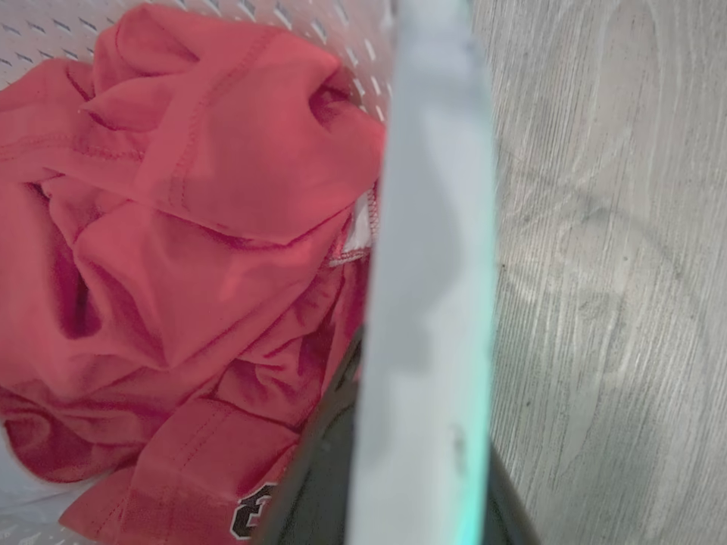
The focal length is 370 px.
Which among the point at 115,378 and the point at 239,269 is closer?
the point at 239,269

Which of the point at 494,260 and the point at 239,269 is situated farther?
the point at 494,260

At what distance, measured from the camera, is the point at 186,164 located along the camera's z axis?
0.116m

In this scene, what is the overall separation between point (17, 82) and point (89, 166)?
6.2 cm

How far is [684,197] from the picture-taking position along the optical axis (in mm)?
185

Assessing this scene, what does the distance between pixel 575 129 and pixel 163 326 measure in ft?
0.712

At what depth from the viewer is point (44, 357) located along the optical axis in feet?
0.510

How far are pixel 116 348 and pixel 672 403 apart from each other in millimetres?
277

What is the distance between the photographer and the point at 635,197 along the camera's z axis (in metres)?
0.189

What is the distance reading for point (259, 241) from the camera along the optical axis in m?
0.135

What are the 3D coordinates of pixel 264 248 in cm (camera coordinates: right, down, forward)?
(-3.5, -0.9, 13.6)

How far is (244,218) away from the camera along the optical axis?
4.92 inches

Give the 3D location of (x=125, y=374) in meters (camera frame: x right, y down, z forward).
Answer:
(-0.099, 0.042, 0.161)

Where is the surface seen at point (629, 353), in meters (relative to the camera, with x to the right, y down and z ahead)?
(0.148, 0.046, 0.197)

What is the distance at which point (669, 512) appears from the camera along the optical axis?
203 mm

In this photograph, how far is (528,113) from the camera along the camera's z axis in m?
0.193

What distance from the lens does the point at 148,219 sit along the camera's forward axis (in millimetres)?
139

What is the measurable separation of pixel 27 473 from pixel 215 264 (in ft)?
0.433

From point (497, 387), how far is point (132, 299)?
184mm

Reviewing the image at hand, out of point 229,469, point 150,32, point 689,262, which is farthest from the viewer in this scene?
point 689,262

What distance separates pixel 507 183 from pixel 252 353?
15.4 centimetres

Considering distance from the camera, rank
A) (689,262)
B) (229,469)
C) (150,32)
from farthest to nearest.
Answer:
1. (689,262)
2. (229,469)
3. (150,32)

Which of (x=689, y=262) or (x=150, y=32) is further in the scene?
(x=689, y=262)
